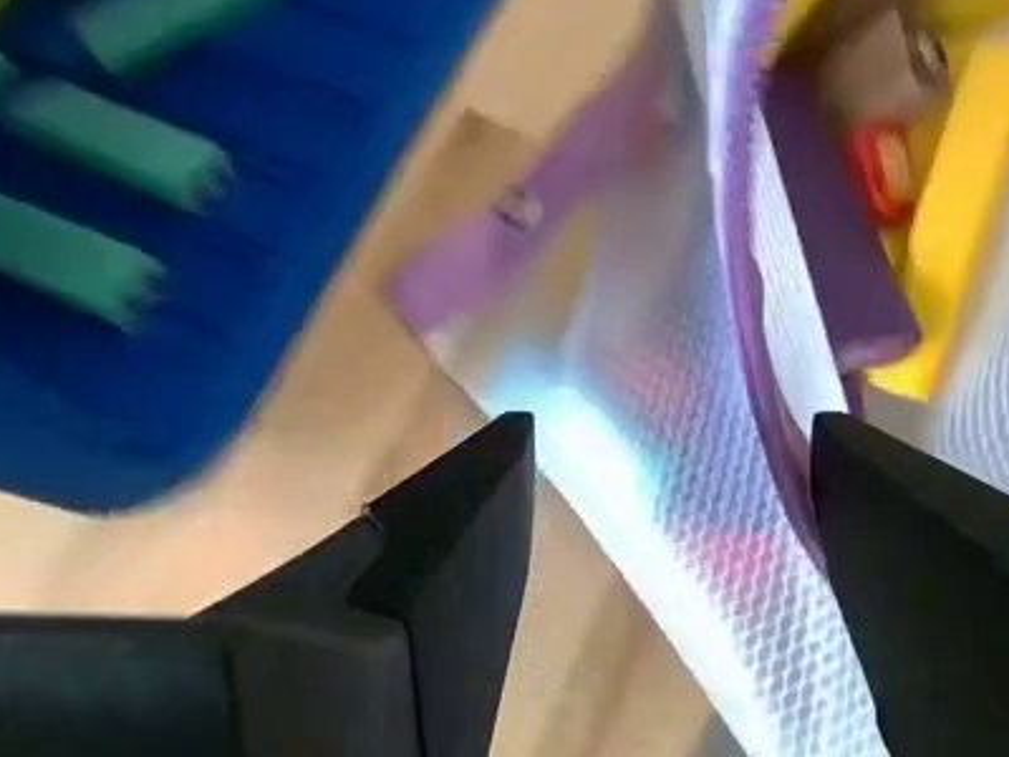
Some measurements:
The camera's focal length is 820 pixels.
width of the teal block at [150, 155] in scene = 3 cm
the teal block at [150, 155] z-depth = 28 cm
